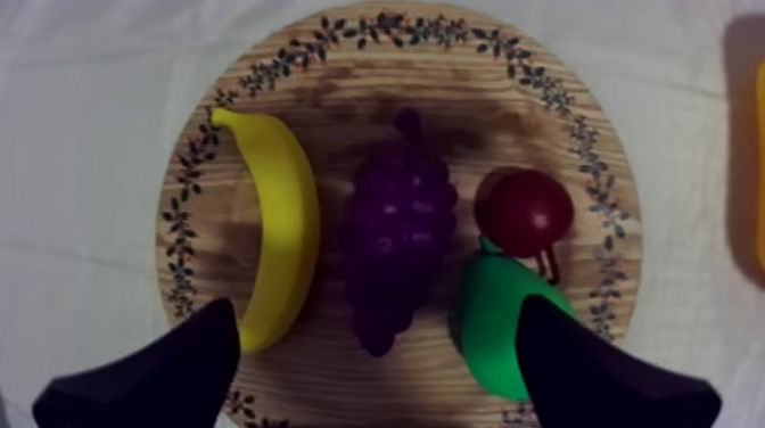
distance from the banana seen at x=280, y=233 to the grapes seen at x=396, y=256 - 65 millimeters
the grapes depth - 204 millimeters
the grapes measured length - 134 millimeters
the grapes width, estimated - 52 millimeters
